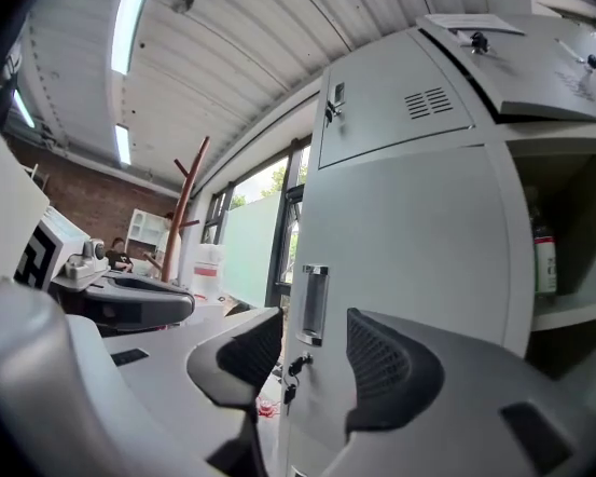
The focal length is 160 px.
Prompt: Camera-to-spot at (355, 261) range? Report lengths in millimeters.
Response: The spot at (355, 261) sits about 195 mm away.

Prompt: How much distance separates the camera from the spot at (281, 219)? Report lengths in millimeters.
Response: I'd estimate 1484 mm.

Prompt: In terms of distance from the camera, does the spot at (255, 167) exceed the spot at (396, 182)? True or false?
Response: true

